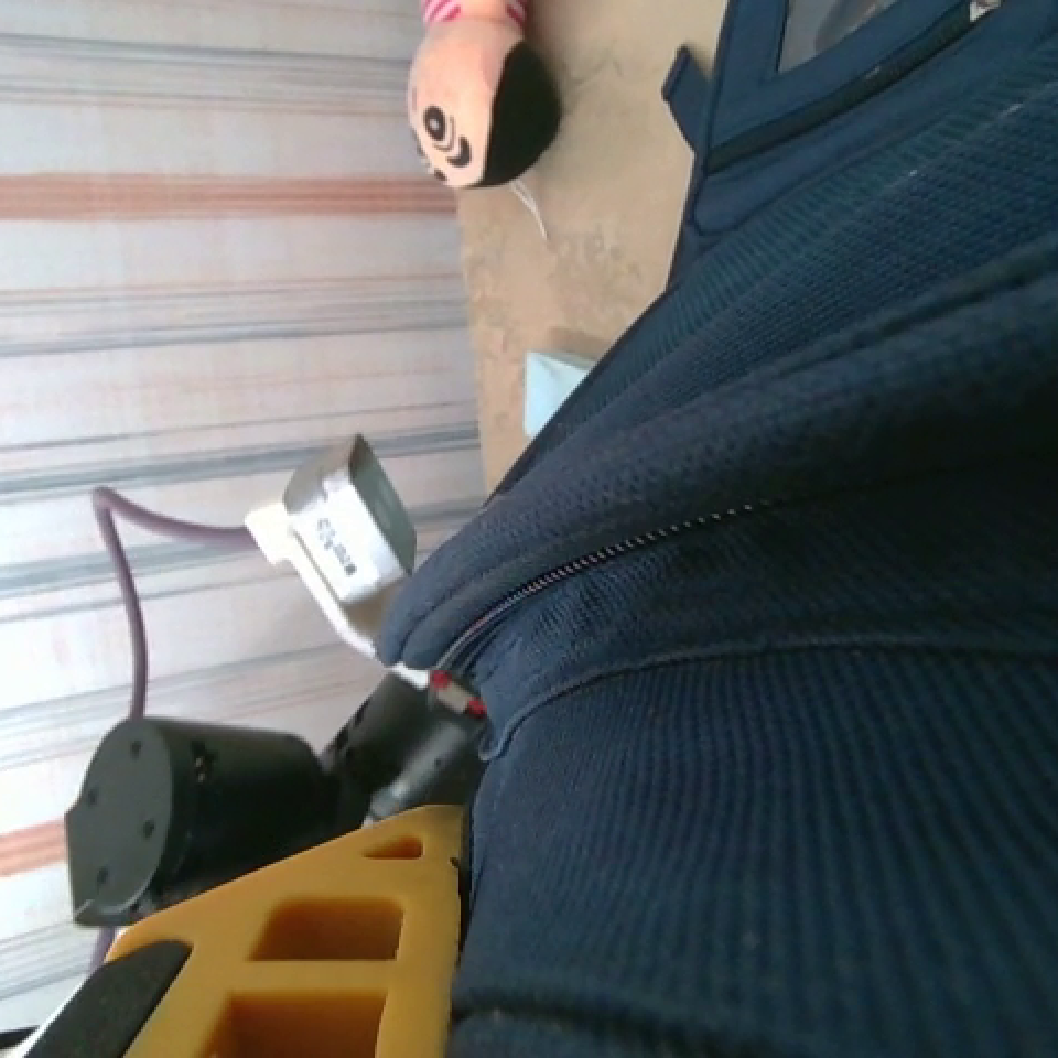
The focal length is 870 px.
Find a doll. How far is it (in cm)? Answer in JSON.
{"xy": [483, 104], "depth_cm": 53.6}
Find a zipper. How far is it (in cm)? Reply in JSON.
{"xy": [867, 89], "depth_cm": 28.8}
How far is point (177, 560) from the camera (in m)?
0.746
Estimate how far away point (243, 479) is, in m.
0.762
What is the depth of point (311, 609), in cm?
79.8
